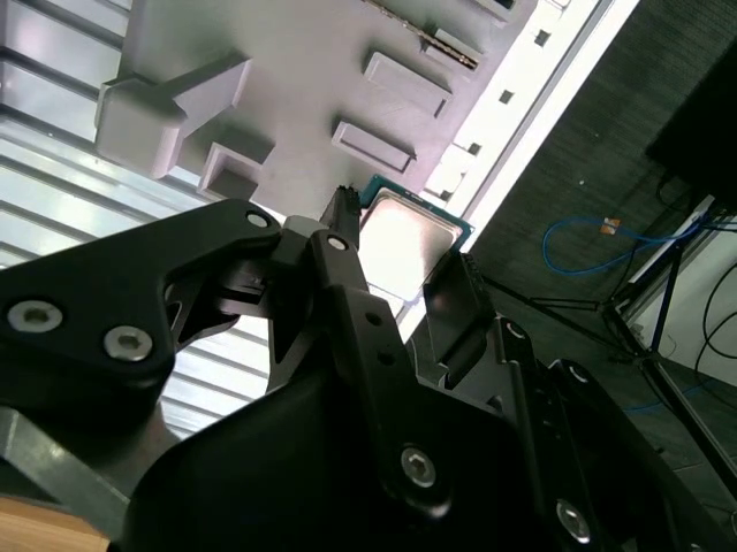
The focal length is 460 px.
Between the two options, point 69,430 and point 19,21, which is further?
point 19,21

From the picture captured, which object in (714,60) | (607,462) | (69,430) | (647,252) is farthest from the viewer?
(647,252)

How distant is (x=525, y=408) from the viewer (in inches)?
3.40

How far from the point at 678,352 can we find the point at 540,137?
1.37 metres

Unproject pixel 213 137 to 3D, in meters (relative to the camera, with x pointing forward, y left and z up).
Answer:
(0.318, 0.108, 0.095)

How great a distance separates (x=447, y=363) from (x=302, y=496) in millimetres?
83

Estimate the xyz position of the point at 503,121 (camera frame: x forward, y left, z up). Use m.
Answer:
(0.314, -0.094, 0.106)

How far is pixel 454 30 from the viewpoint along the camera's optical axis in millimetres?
279

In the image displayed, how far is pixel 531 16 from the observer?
279mm

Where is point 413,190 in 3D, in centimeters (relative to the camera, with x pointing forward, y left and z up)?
(33.5, -3.4, 6.1)

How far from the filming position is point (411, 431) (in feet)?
0.22

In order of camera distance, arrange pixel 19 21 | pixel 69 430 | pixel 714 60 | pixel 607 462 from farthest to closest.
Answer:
pixel 714 60 > pixel 19 21 > pixel 607 462 > pixel 69 430

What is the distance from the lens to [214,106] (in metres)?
0.26

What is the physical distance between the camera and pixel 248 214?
0.357ft

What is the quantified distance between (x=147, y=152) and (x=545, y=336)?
149.5 cm

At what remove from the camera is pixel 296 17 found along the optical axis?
0.28 metres

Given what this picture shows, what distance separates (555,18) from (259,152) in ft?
0.67

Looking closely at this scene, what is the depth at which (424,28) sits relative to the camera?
279 mm

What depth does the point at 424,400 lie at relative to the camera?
75 mm

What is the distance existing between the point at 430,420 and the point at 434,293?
3.34 inches

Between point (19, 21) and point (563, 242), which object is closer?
point (19, 21)

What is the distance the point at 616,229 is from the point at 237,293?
1.40 metres

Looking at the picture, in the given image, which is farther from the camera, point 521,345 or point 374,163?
point 374,163
